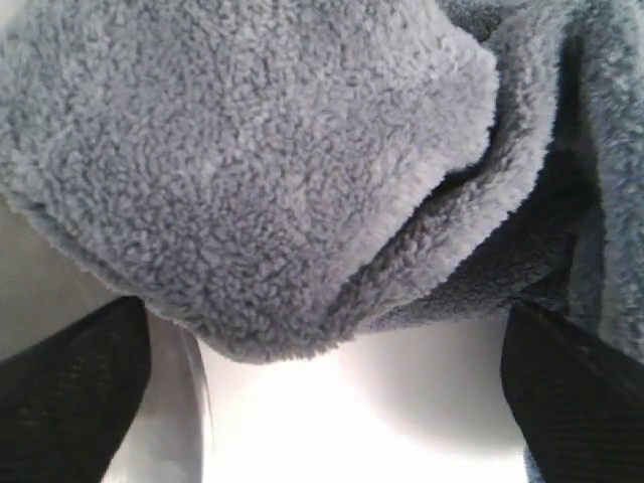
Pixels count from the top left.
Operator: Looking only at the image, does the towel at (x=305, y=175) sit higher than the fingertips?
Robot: yes
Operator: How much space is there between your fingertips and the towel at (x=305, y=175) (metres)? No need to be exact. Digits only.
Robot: 0.05
